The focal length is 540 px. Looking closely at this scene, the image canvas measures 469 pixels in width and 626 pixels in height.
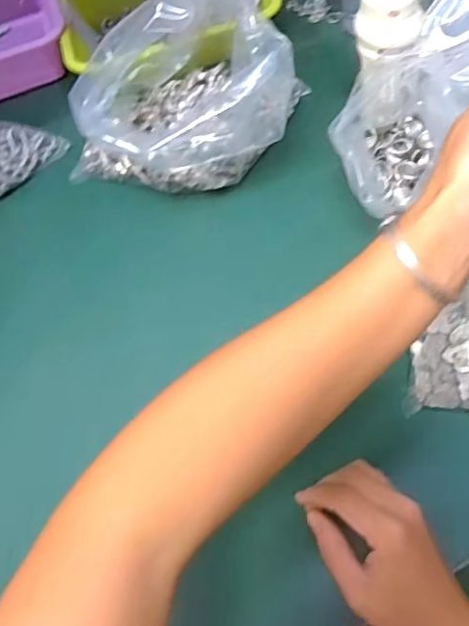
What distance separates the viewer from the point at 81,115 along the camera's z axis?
47.3cm

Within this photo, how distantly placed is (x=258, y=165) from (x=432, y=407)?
1.024 ft

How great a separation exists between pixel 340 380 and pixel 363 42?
0.357m

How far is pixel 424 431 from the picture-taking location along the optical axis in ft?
1.452

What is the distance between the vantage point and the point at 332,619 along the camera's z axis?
439 mm

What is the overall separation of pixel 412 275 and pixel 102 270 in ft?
1.311

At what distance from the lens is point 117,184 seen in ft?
1.973

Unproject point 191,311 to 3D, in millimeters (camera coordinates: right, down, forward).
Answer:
(-42, -9, 610)

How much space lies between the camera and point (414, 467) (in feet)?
1.441

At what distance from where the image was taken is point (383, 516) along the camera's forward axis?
0.365 meters

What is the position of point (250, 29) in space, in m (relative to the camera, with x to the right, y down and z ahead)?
(0.013, -0.262, 0.456)

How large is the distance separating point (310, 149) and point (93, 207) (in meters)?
0.249

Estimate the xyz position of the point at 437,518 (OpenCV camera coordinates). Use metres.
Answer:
(0.154, 0.147, 0.425)

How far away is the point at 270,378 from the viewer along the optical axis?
10.34 inches

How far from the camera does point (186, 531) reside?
10.77 inches

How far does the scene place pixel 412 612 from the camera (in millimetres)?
364

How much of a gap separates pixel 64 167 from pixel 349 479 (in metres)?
0.466
